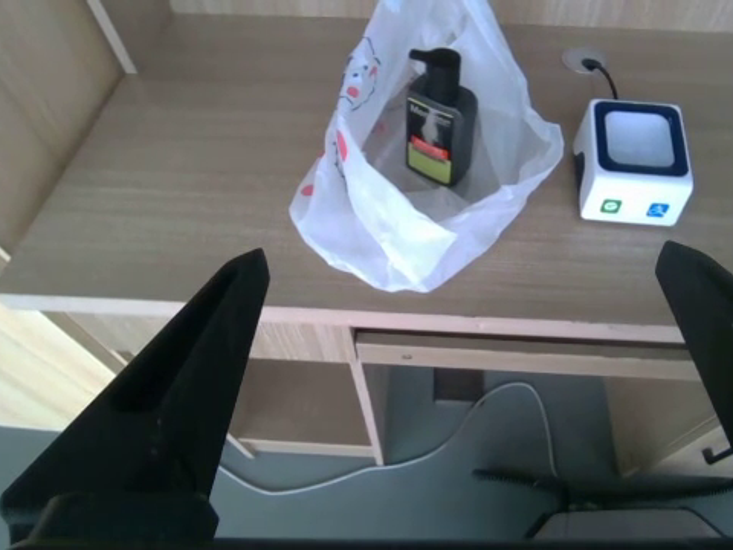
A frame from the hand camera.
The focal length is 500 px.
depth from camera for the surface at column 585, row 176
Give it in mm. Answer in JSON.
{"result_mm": 475}
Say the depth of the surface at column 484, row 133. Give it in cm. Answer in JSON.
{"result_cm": 54.5}
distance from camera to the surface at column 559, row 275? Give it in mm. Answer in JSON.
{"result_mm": 450}
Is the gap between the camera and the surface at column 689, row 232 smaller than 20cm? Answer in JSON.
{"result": false}
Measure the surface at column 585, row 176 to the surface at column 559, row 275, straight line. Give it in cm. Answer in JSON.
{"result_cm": 10.5}
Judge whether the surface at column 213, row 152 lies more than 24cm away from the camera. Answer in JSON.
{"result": true}
